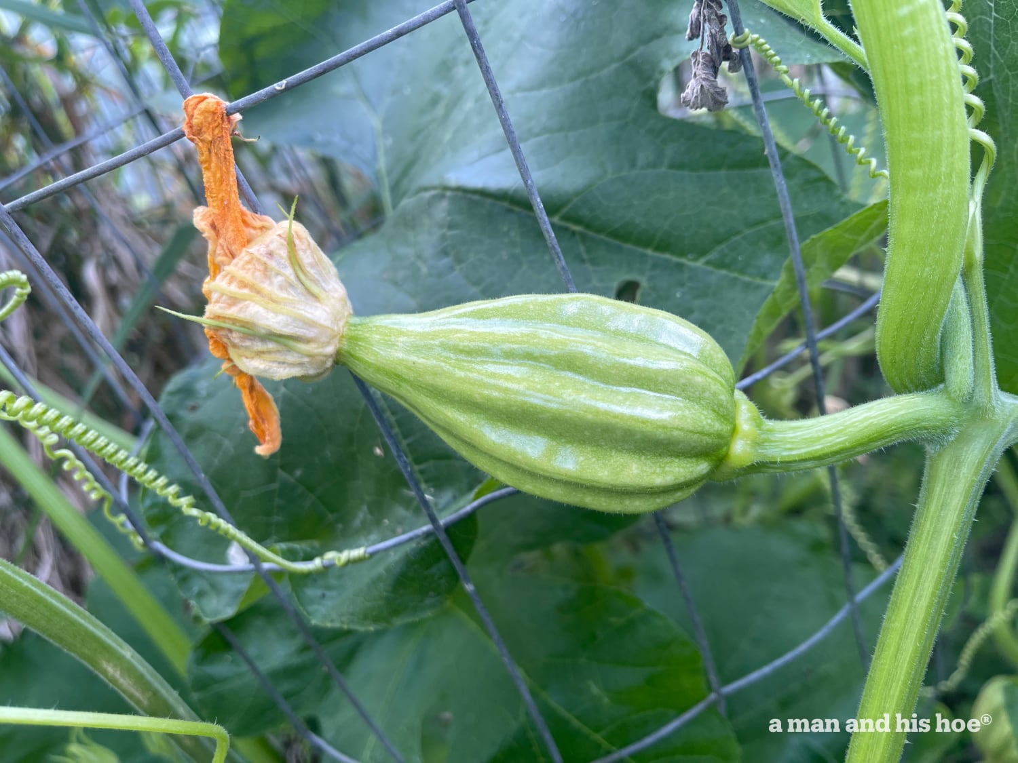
real length of the withered squash blossom located at (260,280) in meters?
around 0.070 m
Would the large green leaf located at (309,498) go between two walls 0.068 m apart? (yes/no)
No.
Compute the real length of the shriveled flower petal located at (227,242). [meters]
I'd put the shriveled flower petal located at (227,242) at 0.070 m.
I need the width of the young green squash located at (560,395). [meters]
roughly 0.040 m
I'm about to grab the shriveled flower petal located at (227,242). How wide is it in meters?
It measures about 0.013 m.
Which one is more distant from the lens: the large green leaf located at (309,498) or the squash stem located at (837,433)?
The farther one is the large green leaf.
Estimate the actual length of the young green squash located at (560,395). [meters]
I make the young green squash located at (560,395) about 0.079 m.
